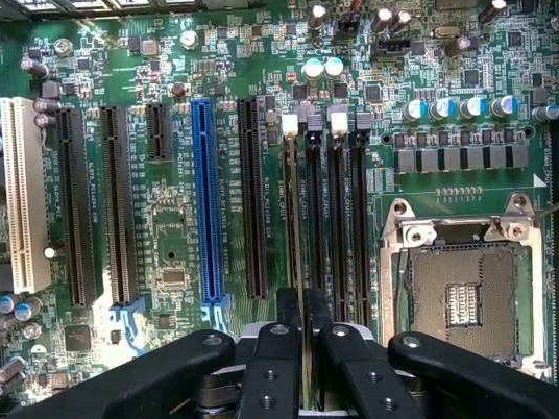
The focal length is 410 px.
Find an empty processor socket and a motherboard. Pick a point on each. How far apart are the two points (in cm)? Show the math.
Empty processor socket: pixel (467, 292), depth ≈ 19.2 cm
Motherboard: pixel (175, 243), depth ≈ 19.4 cm
Gap in the image plane ≈ 14.0 cm
Depth gap = 19.4 − 19.2 = 0.2 cm
Straight-line distance = √(gap in the image plane² + depth gap²) = √(14.0² + 0.2²) = 14.0 cm
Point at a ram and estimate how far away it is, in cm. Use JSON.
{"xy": [295, 212], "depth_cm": 18.8}
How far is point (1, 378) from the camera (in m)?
0.185
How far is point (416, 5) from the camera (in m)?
0.189
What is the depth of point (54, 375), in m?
0.196
